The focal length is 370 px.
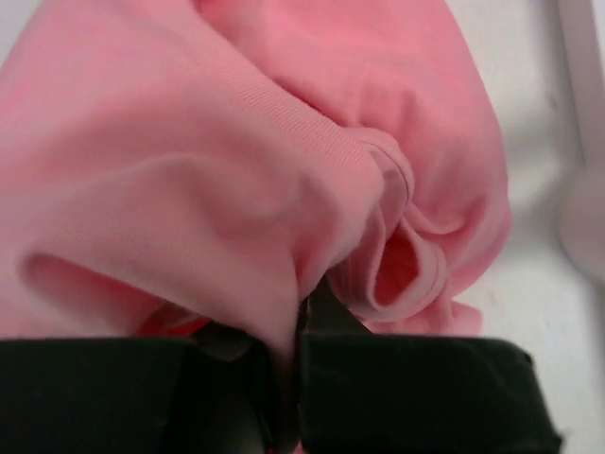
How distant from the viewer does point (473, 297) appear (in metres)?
0.165

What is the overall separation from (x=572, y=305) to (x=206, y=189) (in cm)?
16.5

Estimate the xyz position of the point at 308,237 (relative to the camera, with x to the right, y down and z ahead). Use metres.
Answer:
(0.001, 0.002, 0.100)

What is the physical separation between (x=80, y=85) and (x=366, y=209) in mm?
90

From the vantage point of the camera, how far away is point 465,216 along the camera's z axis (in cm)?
13.6

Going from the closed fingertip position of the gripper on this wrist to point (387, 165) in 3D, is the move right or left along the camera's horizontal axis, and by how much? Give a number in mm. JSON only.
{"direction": "right", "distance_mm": 32}

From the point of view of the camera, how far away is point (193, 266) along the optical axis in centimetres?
8.2

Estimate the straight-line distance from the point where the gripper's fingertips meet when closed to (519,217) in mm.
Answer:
101

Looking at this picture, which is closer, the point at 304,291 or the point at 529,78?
the point at 304,291

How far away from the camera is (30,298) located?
9.1 centimetres

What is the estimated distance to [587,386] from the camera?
0.167 m

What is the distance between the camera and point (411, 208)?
0.130 metres

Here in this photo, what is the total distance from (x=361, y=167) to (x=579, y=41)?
0.107 meters

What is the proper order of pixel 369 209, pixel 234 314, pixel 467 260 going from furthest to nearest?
pixel 467 260 > pixel 369 209 > pixel 234 314

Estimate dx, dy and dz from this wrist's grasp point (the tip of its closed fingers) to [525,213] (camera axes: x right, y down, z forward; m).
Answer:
(0.100, -0.024, 0.008)

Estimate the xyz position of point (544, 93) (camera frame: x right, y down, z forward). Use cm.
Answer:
(9.7, -5.7, 14.9)

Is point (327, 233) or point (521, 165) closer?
point (327, 233)

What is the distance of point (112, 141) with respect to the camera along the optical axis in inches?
3.79

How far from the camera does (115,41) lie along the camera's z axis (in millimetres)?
107

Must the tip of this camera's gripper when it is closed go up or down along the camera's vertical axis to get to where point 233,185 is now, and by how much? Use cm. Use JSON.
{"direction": "up", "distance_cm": 2.8}

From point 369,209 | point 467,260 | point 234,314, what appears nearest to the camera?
point 234,314

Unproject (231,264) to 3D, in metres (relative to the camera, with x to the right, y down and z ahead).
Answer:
(-0.017, 0.008, 0.087)

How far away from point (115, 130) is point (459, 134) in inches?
4.24

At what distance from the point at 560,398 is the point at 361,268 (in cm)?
12.9

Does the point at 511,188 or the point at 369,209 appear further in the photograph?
the point at 511,188

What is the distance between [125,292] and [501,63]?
0.528 ft

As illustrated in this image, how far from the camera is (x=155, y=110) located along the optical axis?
9.6cm
